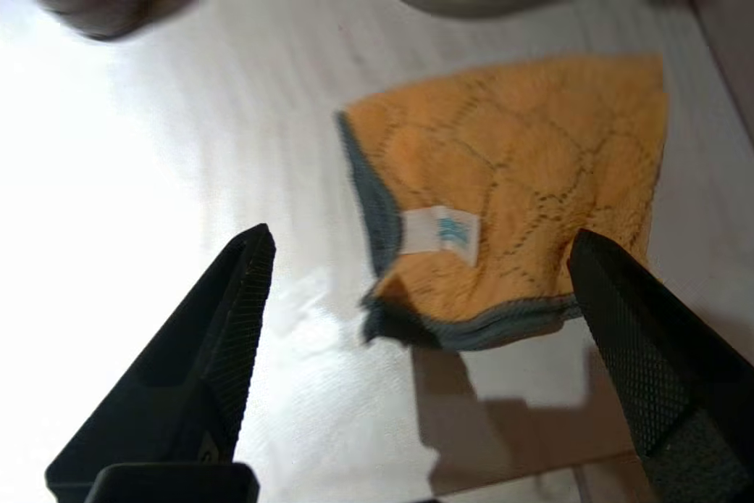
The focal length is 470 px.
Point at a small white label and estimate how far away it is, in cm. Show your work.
Pixel: (440, 229)
Edge pixels: (437, 250), (445, 207)
Size in the image = sqrt((445 - 437)^2 + (250 - 207)^2) = 44 px
Actual size ≈ 1.8 cm
Depth = focal length * actual size / size in the image = 470 * 1.8 / 44 = 19.2 cm
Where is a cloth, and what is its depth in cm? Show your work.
Pixel: (521, 143)
Edge pixels: (365, 222), (654, 186)
Size in the image = sqrt((654 - 365)^2 + (222 - 186)^2) = 291 px
Actual size ≈ 12.7 cm
Depth = focal length * actual size / size in the image = 470 * 12.7 / 291 = 20.5 cm
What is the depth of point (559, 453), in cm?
20.7
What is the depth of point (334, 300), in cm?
23.2
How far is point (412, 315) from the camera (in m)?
0.197
